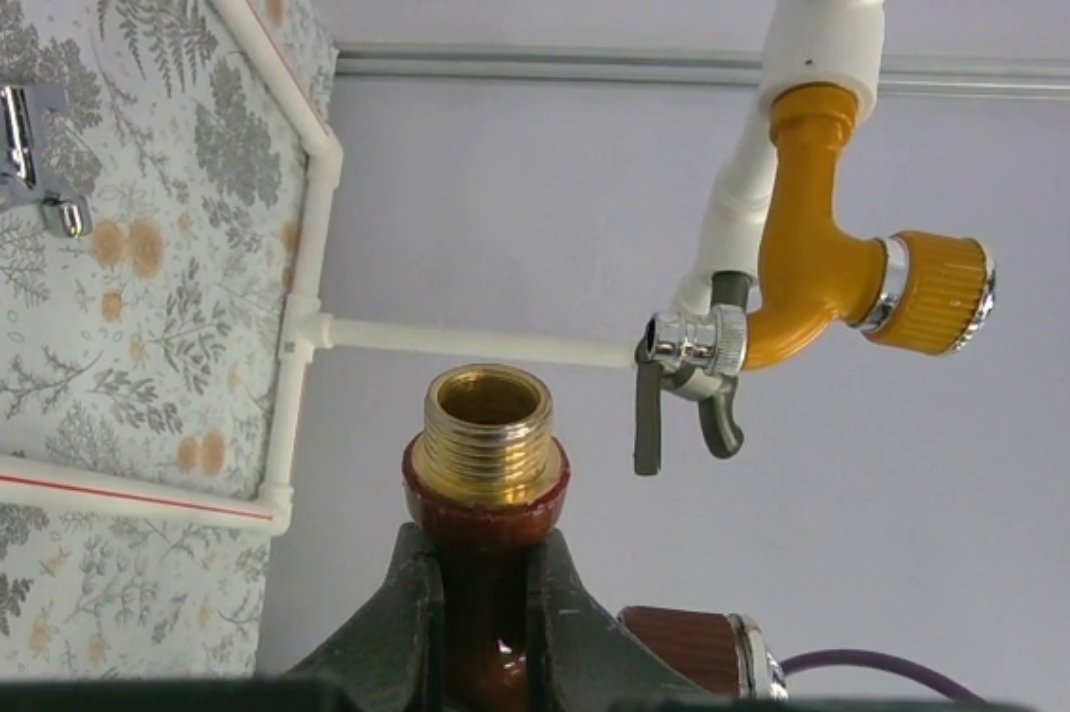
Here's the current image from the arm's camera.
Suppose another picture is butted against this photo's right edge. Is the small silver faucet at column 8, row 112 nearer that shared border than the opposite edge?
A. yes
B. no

B

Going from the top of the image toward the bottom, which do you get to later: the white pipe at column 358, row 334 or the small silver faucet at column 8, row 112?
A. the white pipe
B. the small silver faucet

A

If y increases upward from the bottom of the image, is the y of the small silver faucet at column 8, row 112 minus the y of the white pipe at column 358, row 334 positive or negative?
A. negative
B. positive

B

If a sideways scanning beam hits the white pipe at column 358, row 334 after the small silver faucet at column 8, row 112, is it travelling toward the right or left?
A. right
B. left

A

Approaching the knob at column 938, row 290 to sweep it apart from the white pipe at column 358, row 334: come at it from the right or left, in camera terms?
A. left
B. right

A

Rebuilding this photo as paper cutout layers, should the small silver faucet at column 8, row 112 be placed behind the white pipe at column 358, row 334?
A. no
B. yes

A

